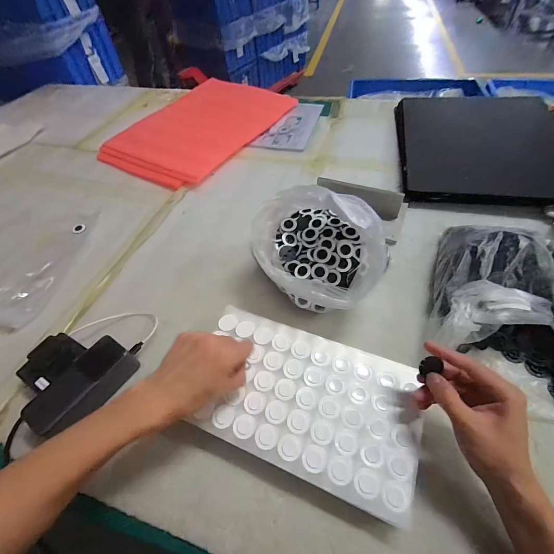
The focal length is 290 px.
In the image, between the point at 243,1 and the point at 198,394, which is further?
the point at 243,1

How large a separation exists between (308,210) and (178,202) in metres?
0.329

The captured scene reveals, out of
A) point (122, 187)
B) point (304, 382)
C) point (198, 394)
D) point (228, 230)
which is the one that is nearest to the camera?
point (198, 394)

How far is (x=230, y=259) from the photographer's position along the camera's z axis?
1.843 feet

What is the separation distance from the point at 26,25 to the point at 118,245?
3.933ft

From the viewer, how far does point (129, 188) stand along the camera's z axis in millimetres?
733

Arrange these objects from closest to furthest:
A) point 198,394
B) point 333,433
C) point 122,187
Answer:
point 198,394 → point 333,433 → point 122,187

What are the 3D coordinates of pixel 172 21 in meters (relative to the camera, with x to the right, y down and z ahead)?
(-0.725, -1.773, 2.043)

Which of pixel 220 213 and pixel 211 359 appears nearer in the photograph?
pixel 211 359

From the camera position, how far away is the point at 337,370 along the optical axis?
38.6 centimetres

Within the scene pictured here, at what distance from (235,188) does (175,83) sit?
2225mm

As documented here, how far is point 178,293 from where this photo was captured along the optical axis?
52.4 cm

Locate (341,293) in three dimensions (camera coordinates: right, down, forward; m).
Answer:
(0.092, 0.023, 0.419)

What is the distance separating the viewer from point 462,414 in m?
0.282

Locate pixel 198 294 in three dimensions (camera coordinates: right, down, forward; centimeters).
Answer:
(-13.9, 3.2, 52.4)

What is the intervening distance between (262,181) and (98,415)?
0.538 meters

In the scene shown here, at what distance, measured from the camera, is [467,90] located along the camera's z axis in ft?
3.961

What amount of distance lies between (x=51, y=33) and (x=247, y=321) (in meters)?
1.527

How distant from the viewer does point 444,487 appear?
1.122 feet

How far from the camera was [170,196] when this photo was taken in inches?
27.50

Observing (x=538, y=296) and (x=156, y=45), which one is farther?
(x=156, y=45)

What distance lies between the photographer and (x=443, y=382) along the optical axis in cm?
30.6

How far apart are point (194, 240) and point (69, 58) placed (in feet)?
4.244
